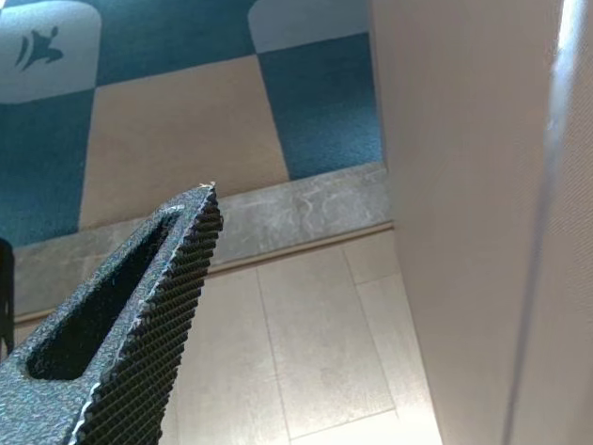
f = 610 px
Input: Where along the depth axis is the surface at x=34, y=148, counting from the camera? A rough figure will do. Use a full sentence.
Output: The range from the camera to the surface at x=34, y=148 is 1.9 m.
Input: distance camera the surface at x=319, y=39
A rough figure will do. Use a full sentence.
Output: Relative to the camera, the surface at x=319, y=39 sits at a depth of 2.1 m.
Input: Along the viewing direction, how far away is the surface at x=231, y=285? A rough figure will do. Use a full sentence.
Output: The distance between the lens and the surface at x=231, y=285 is 1.4 m.
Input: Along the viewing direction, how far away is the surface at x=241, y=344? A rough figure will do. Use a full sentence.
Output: The picture puts the surface at x=241, y=344 at a depth of 1.3 m.
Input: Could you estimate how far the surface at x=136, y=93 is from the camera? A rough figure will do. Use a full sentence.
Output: The picture puts the surface at x=136, y=93 at a depth of 2.0 m.
